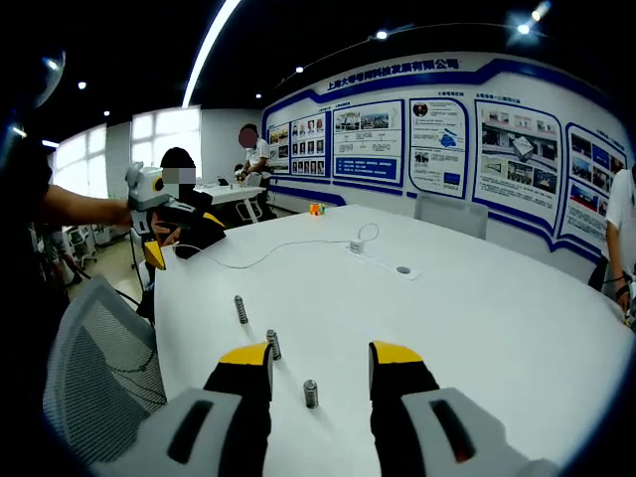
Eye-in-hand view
Of the spot at 322,330 and the spot at 356,167, the shallower in depth is the spot at 322,330.
Of the spot at 412,185 and the spot at 357,186, the shallower in depth is the spot at 412,185.
Of the spot at 500,227 and the spot at 353,418, the shallower in depth is the spot at 353,418.
The z-distance from the camera to the spot at 271,192 is 15.2ft.
The Euclidean distance from the spot at 357,186 to the spot at 500,227 measures 6.2ft.
